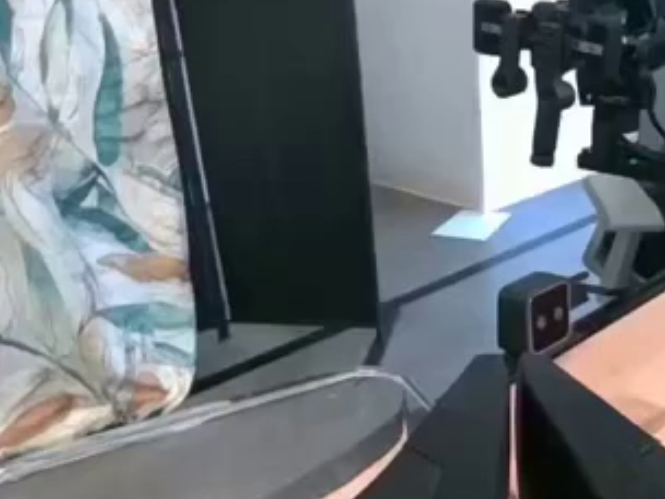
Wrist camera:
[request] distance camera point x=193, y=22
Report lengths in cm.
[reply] ~174.0 centimeters
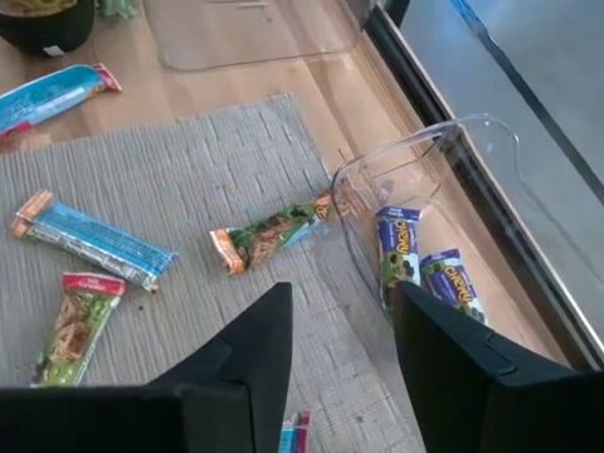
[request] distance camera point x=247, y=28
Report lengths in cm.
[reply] ~46.1 centimeters
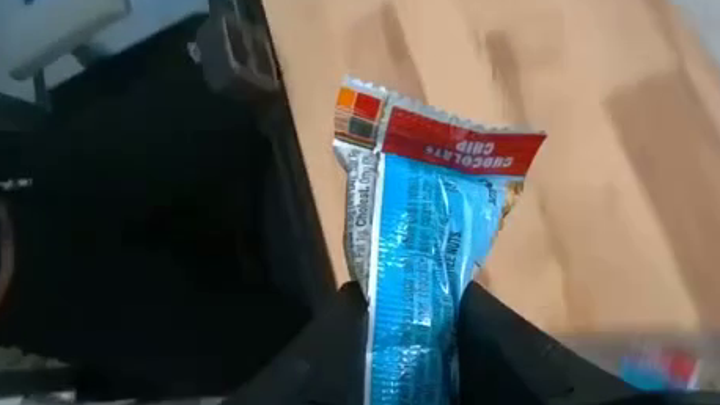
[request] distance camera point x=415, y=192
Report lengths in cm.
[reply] ~9.6 centimeters
